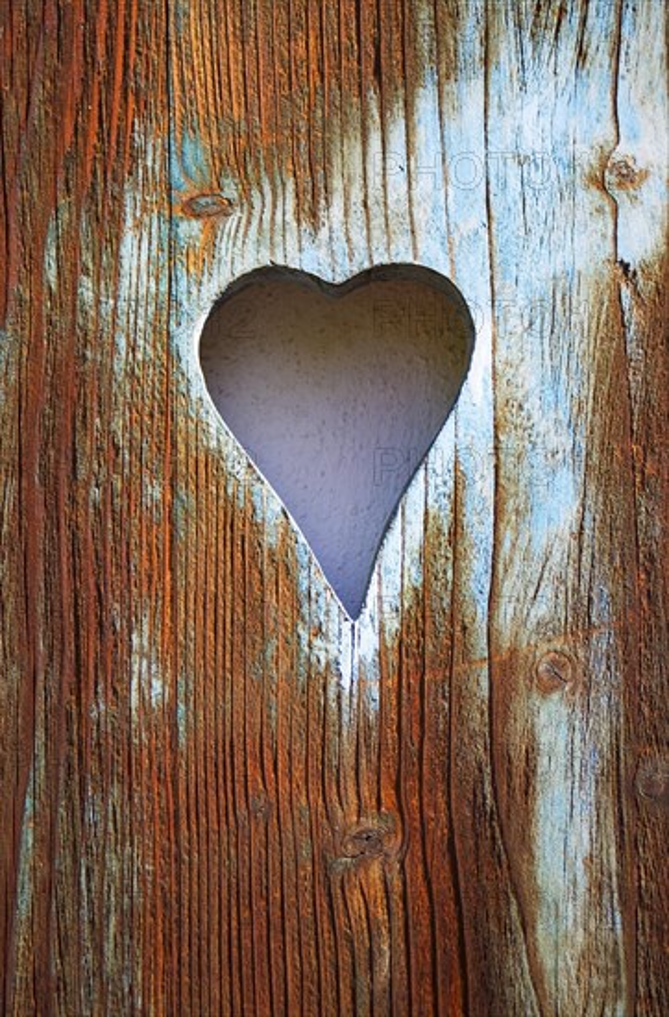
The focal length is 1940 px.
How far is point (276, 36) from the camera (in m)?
0.643
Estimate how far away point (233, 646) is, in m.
0.625
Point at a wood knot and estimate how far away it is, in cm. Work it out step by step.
Location: (368, 842)
Edge pixels: (340, 844), (394, 840)
Apparent size = √((394 - 340)² + (844 - 840)²) = 54 px
True size ≈ 1.7 cm
Depth = focal length × true size / apparent size = 1940 × 1.7 / 54 = 61.1 cm
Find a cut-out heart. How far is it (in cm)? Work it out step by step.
Location: (337, 394)
Edge pixels: (337, 287), (352, 616)
Apparent size = √((352 - 337)² + (616 - 287)²) = 329 px
True size ≈ 11.3 cm
Depth = focal length × true size / apparent size = 1940 × 11.3 / 329 = 66.6 cm
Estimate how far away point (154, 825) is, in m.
0.621
